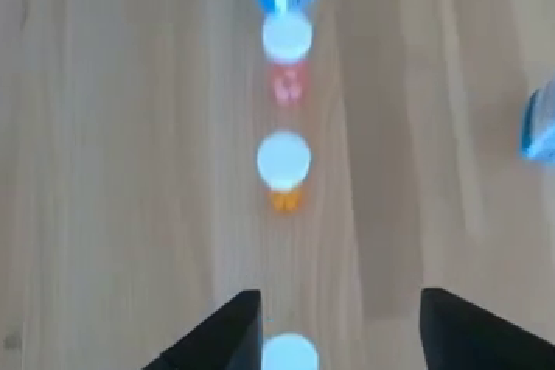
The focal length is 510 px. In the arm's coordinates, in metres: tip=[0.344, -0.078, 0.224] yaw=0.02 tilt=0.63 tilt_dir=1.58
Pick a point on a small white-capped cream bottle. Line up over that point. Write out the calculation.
Small white-capped cream bottle: pixel (289, 361)
Spot straight below the gripper: (315, 341)
Offset right in the picture ≈ -0.011 m
Offset up in the picture ≈ -0.009 m
Picture right, in the arm's axes = (cos(yaw), sin(yaw)) = (cos(0.02), sin(0.02)) = (1.000, 0.020)
Picture up, in the arm's axes = (-sin(yaw), cos(yaw)) = (-0.020, 1.000)
Move = offset right × picture right + offset up × picture up = -0.011 × (1.000, 0.020) + (-0.009) × (-0.020, 1.000) = (-0.011, -0.009) m
Target = tip + move = (0.344, -0.078) + (-0.011, -0.009) = (0.333, -0.087) m
Length of the move = √((-0.011)² + (-0.009)²) = 0.014 m
Lined up before the move (within 0.02 m)? 0.014 < 0.02, so yes
